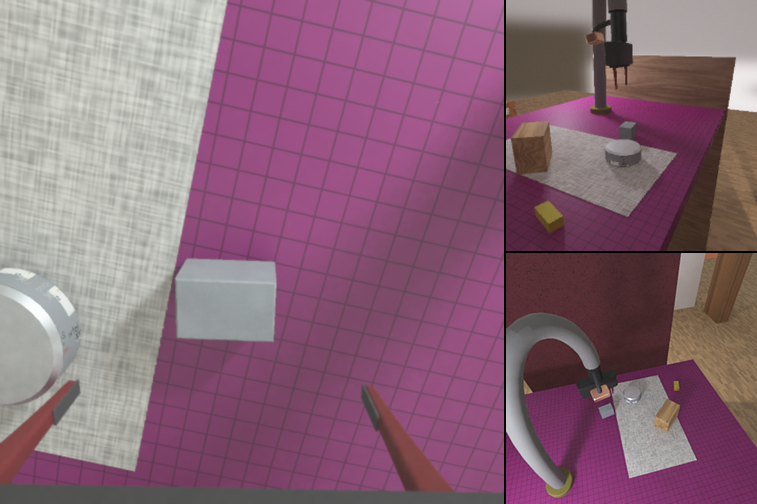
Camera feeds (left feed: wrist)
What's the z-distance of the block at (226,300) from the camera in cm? 24.1 centimetres.
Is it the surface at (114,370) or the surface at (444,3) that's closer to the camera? The surface at (444,3).
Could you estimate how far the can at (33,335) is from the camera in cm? 25.5 centimetres.
